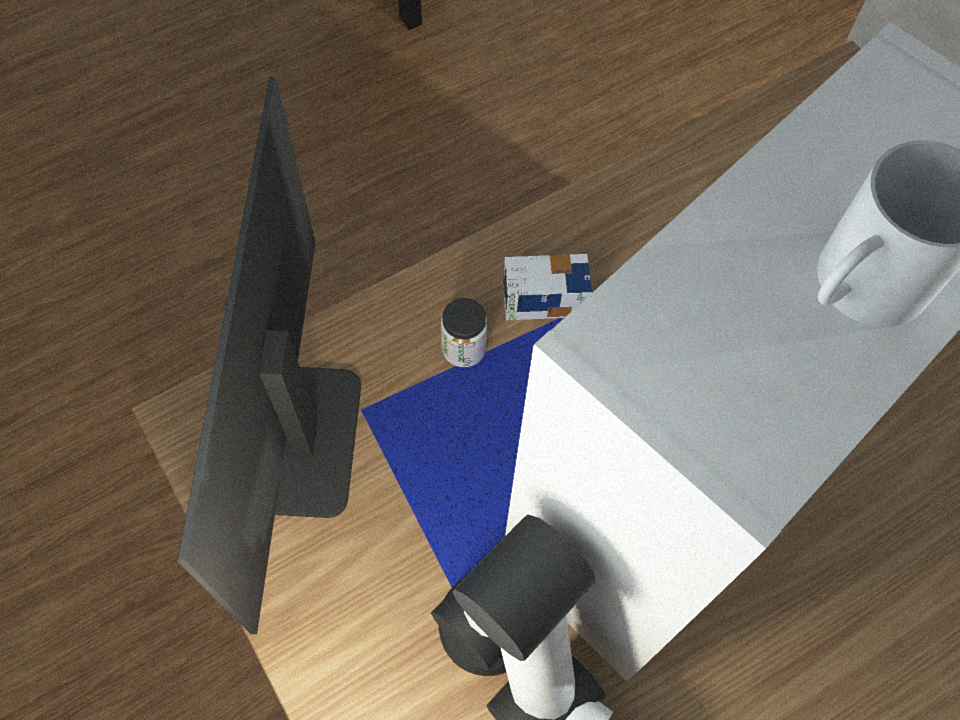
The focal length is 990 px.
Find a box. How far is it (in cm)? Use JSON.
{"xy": [545, 285], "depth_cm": 142.1}
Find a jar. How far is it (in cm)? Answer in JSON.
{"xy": [463, 332], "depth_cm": 135.3}
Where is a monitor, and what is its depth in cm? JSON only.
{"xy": [266, 394], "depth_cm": 117.6}
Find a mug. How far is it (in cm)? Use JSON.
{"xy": [888, 250], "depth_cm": 68.9}
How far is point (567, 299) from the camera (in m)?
1.430
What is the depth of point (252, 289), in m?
1.078
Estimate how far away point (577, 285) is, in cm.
142.2
